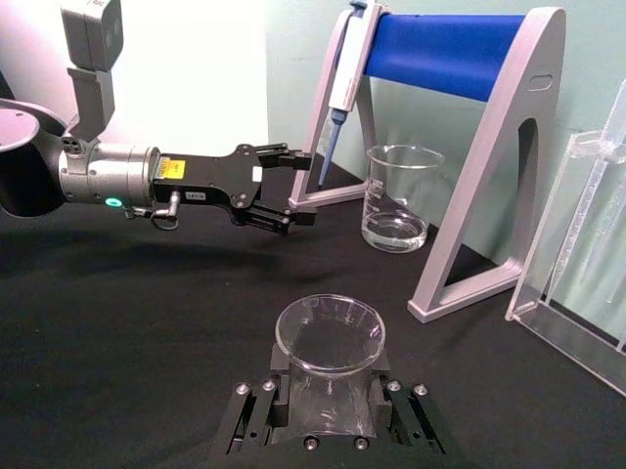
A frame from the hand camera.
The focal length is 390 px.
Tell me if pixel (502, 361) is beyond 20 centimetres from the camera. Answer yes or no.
yes
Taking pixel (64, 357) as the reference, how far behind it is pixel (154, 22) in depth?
approximately 55.7 centimetres
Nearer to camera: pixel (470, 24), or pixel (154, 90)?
pixel (470, 24)
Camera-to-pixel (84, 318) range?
approximately 36.8 centimetres
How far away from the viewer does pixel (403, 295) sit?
approximately 41.6 centimetres
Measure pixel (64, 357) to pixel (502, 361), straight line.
approximately 38.0 centimetres
